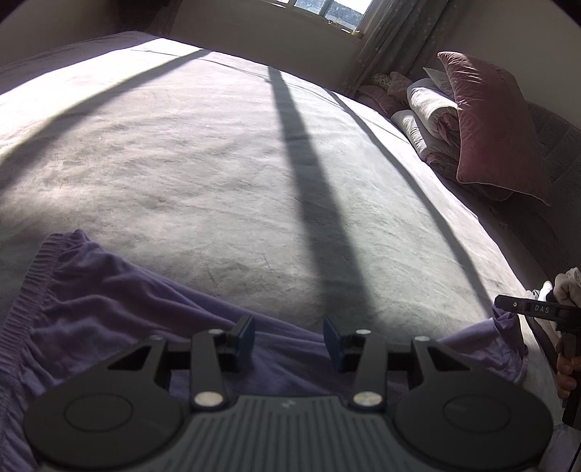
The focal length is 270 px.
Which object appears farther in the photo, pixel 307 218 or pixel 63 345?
pixel 307 218

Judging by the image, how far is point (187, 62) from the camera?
65.5cm

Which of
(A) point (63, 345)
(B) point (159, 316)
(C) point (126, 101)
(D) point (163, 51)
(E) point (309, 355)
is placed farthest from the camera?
(D) point (163, 51)

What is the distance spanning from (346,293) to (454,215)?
19.51 inches

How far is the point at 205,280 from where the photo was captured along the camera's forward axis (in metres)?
0.181

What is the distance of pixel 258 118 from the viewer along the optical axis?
453 millimetres

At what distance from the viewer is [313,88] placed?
1.025 meters

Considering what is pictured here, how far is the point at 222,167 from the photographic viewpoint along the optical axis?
0.946ft

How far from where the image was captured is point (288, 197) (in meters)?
0.297

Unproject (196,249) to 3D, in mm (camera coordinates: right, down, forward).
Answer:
(-69, -5, 196)

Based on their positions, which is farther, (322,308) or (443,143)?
(443,143)

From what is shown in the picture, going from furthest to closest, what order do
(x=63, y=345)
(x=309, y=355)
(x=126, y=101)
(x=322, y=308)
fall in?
(x=126, y=101) > (x=322, y=308) > (x=309, y=355) > (x=63, y=345)

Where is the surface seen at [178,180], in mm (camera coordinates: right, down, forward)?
(-108, -73, 243)

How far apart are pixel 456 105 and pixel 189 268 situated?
1.046 metres

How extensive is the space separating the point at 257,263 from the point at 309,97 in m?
0.820

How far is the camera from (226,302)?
0.174m

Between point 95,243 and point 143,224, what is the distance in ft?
0.152

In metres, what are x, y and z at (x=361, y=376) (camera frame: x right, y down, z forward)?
(0.021, 0.034, 0.070)

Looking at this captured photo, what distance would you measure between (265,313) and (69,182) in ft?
0.690

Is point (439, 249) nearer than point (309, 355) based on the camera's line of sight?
No

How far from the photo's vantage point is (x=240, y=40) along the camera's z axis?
67.40 inches

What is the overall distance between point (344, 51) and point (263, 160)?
2250 millimetres

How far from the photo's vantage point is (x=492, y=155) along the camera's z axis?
65.4cm
